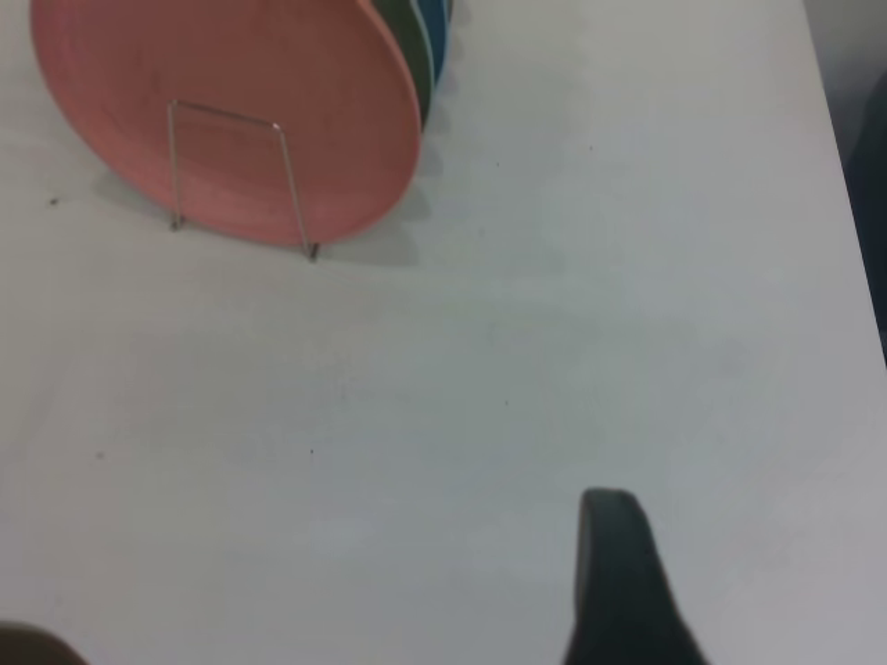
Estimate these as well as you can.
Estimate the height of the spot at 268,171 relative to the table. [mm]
39 millimeters

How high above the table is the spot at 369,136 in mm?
81 millimeters

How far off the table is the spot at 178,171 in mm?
30 millimeters

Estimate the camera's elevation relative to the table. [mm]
421 millimeters

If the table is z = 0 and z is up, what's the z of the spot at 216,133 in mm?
57 millimeters

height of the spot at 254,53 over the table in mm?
111 millimeters

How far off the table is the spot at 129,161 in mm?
36 millimeters

